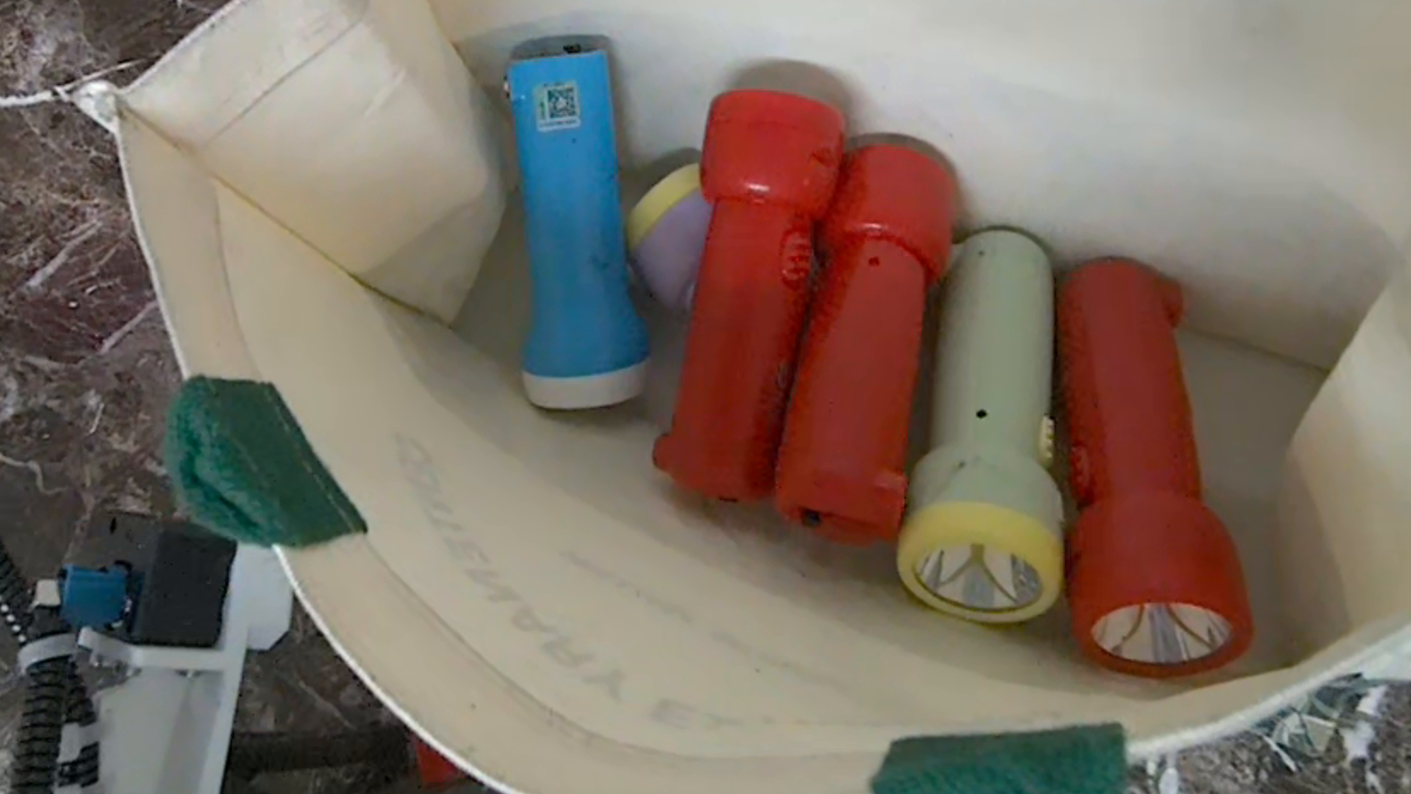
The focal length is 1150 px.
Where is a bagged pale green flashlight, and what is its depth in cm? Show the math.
Position in the image: (987, 429)
Edge pixels: (976, 622), (1003, 228)
Size in pixels = sqrt((1003 - 976)^2 + (622 - 228)^2) = 395 px
Physical size: about 12.4 cm
Depth = focal length * physical size / size in pixels = 1150 * 12.4 / 395 = 36.1 cm
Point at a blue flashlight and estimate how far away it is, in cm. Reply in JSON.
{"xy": [572, 234], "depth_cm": 39.9}
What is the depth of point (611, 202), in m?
0.40
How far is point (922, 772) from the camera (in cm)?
17.5
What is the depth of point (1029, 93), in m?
0.35
